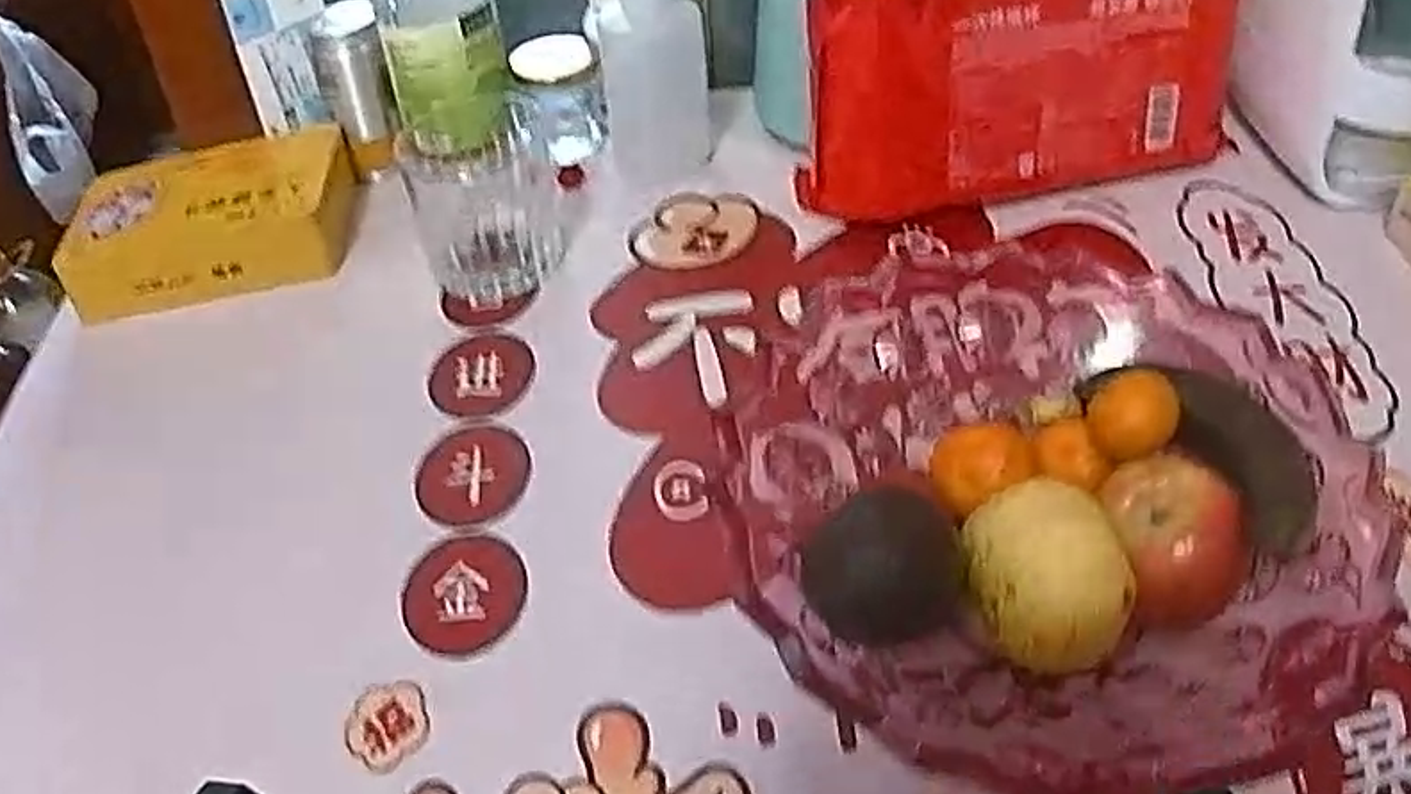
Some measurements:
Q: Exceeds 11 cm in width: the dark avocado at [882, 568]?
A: no
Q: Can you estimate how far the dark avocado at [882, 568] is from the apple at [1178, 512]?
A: 12.6 cm
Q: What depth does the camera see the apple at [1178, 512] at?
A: 39.1 cm
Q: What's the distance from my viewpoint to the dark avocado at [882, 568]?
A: 36.3 cm
